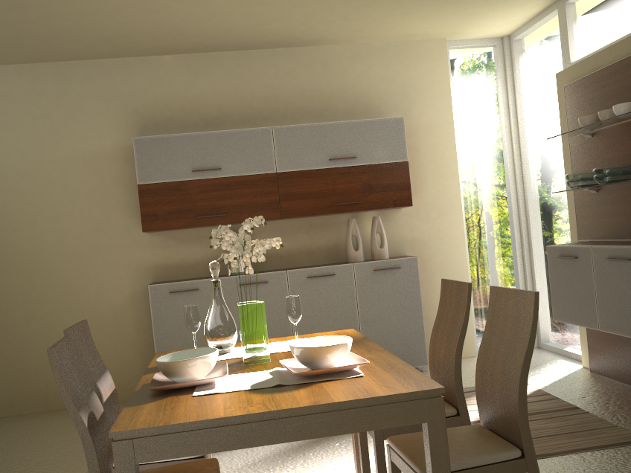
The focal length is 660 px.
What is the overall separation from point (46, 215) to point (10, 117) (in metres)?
0.88

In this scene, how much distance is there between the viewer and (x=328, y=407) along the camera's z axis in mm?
1957

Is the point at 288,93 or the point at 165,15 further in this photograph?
the point at 288,93

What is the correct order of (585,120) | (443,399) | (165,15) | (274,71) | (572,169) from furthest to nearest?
(274,71), (572,169), (165,15), (585,120), (443,399)

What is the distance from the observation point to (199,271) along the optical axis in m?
5.84

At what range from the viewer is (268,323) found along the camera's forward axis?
220 inches

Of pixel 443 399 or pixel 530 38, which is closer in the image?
pixel 443 399

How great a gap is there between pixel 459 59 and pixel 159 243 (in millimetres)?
3296

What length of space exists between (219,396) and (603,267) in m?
3.04

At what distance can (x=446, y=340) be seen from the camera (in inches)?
119

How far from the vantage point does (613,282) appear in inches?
165

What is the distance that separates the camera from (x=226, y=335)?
2.97 metres

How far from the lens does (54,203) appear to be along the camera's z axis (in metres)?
5.67

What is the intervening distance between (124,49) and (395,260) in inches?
114

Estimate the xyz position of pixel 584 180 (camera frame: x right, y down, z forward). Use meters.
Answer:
(1.85, -0.39, 4.57)

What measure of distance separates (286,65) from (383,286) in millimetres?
2171

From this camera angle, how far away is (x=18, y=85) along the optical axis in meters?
5.64

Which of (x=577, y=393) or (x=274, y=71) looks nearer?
(x=577, y=393)

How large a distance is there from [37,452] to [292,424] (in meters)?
3.26

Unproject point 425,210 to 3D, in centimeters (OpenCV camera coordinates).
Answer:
(103, -24, 614)

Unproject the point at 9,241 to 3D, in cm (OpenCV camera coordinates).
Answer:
(-261, 4, 562)

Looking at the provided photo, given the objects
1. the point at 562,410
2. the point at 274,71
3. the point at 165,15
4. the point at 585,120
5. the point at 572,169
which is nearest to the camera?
the point at 562,410

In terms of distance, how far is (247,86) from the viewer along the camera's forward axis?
592cm
